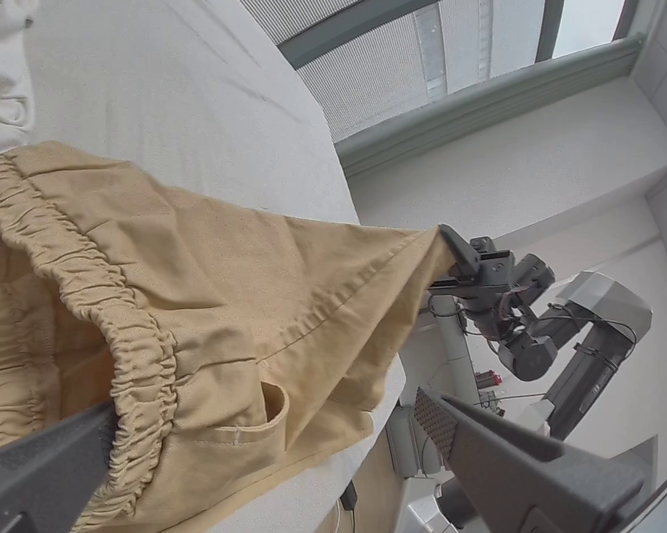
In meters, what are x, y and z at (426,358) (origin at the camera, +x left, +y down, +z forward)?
(-0.869, 0.835, 2.668)

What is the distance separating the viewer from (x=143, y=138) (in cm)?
22.2

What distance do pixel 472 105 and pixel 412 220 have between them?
87.8cm

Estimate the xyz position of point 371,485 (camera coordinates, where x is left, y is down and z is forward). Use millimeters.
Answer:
(-298, 1388, 1655)

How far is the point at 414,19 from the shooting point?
1184 mm

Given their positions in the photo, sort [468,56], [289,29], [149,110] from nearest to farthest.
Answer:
[149,110] → [289,29] → [468,56]

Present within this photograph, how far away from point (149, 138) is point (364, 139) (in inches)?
69.44

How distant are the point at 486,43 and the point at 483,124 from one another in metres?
0.612

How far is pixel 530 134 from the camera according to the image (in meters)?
1.893

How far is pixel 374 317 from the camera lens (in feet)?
0.812

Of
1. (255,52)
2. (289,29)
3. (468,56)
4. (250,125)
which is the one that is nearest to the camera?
(250,125)

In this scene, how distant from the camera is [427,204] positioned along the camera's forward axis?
2.080 meters

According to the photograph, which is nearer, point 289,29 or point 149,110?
point 149,110

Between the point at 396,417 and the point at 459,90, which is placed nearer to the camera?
the point at 459,90

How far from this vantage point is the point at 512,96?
5.567 feet

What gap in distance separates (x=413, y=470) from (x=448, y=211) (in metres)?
1.977

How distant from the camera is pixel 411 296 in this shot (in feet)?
0.960

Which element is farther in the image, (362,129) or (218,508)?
(362,129)

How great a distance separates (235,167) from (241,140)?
72 mm

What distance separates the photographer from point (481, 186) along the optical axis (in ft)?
6.518

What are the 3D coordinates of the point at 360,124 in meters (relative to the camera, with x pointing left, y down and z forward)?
(-0.204, -0.927, 1.823)

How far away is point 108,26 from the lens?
19.2 cm

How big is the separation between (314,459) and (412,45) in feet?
5.869
